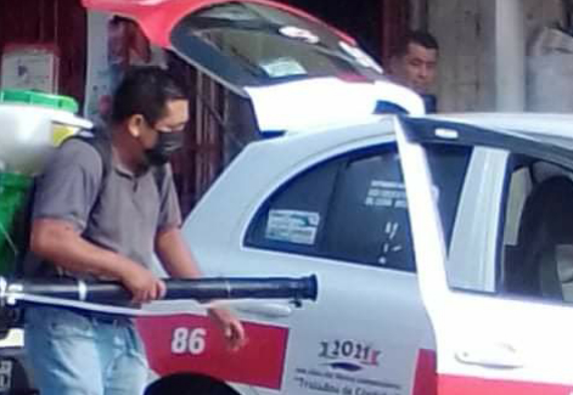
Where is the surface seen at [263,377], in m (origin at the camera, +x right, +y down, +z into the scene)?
(-0.08, 0.64, 7.57)

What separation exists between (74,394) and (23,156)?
2.61 ft

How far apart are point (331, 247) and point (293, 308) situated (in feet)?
0.92

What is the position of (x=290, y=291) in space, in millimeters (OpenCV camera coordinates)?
(12, 309, 7049)

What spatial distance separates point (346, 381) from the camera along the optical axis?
728 cm

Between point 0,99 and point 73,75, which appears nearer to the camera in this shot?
point 0,99

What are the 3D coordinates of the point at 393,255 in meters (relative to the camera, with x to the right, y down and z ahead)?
(0.37, 0.20, 7.39)

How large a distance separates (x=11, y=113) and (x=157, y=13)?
155 centimetres

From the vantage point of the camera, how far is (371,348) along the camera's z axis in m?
7.22

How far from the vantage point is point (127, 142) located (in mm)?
7043

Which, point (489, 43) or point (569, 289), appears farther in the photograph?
point (489, 43)

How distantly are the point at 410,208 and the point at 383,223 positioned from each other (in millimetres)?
632

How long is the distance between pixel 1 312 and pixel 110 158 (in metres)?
0.74

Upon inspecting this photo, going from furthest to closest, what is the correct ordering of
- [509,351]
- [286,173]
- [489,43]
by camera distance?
[489,43] → [286,173] → [509,351]

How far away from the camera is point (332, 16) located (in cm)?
1336

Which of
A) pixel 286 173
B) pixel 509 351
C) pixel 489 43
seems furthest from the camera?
pixel 489 43

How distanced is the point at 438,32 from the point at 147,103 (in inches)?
243

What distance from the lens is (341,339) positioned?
730 cm

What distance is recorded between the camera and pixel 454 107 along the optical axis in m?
13.1

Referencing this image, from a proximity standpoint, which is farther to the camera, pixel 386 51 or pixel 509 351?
pixel 386 51

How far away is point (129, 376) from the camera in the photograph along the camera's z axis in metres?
7.05

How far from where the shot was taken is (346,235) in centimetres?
756

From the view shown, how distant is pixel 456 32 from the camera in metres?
12.9
